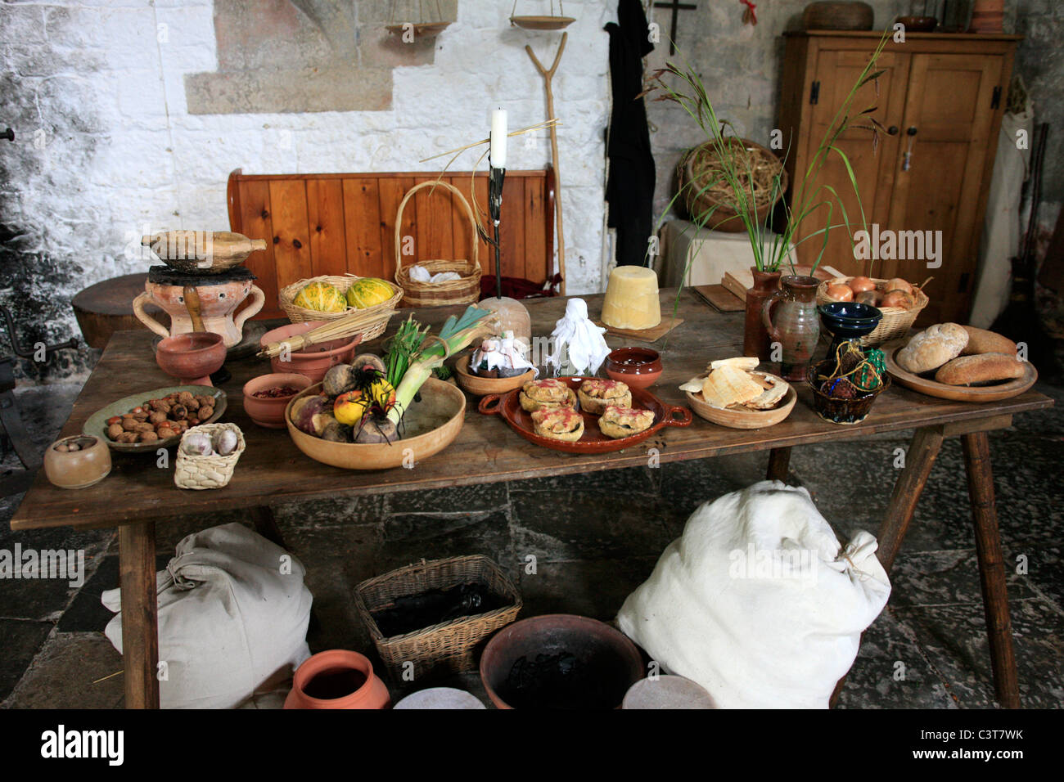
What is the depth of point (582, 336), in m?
2.44
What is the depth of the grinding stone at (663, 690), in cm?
204.9
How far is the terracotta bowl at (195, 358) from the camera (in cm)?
224.0
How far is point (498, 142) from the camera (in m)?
2.45
